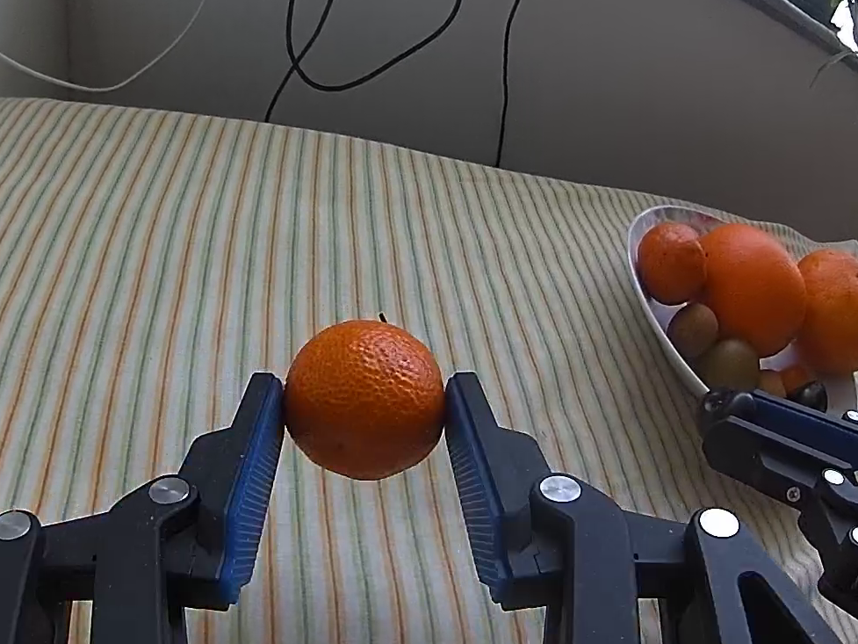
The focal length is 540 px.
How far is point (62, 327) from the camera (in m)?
0.185
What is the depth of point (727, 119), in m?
0.482
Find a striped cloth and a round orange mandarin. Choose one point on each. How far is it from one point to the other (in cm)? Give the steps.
Striped cloth: at (68, 298), depth: about 19.5 cm
Round orange mandarin: at (364, 399), depth: about 10.7 cm
Difference across the image: about 12.0 cm
Depth difference = 19.5 - 10.7 = 8.8 cm
Distance = sqrt(difference across the image^2 + depth difference^2) = sqrt(12.0^2 + 8.8^2) = 14.9 cm
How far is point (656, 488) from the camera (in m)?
0.185
